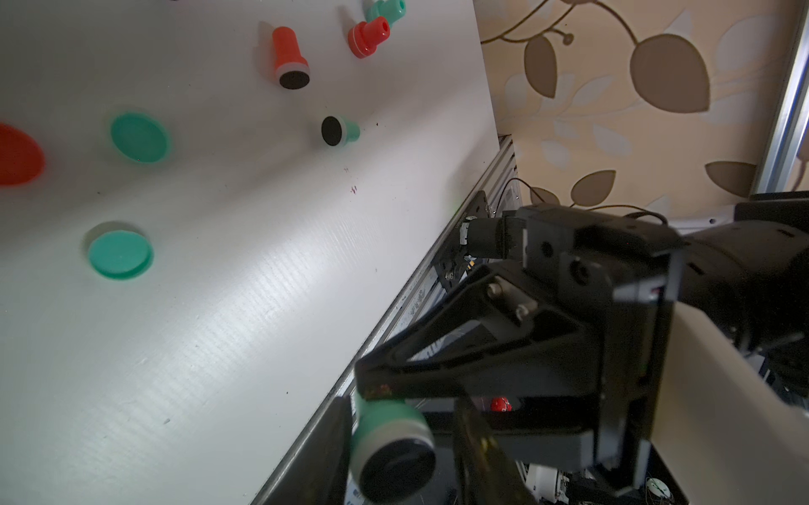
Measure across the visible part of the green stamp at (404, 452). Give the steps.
Physical span ~ 2.6 cm
Endpoints: (351, 447), (435, 455)
Span in the image = sqrt((435 - 351)**2 + (455 - 447)**2) = 84 px
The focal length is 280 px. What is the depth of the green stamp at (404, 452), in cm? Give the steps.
Distance from the camera = focal length * physical span / span in the image = 280 * 2.6 / 84 = 8.7 cm
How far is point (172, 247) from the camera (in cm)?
17.9
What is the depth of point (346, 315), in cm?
29.3
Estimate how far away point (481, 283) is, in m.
0.143
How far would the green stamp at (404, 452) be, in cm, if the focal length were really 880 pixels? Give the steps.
Distance from the camera = focal length * physical span / span in the image = 880 * 2.6 / 84 = 27.2 cm
